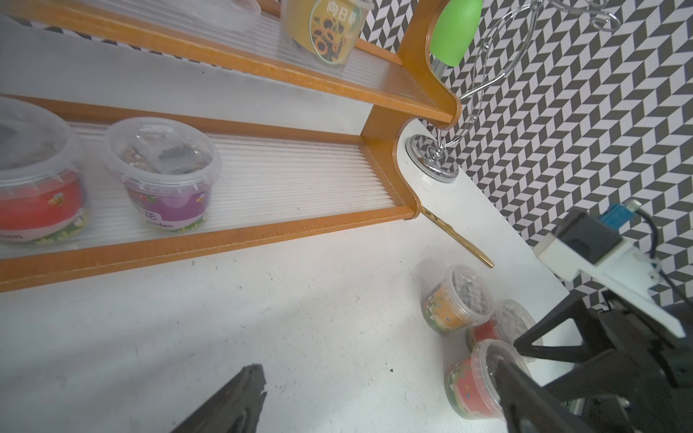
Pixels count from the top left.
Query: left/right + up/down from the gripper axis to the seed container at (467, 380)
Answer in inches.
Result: Right: 3.8in and down: 5.6in
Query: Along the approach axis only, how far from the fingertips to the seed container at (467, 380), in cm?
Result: 9.0cm
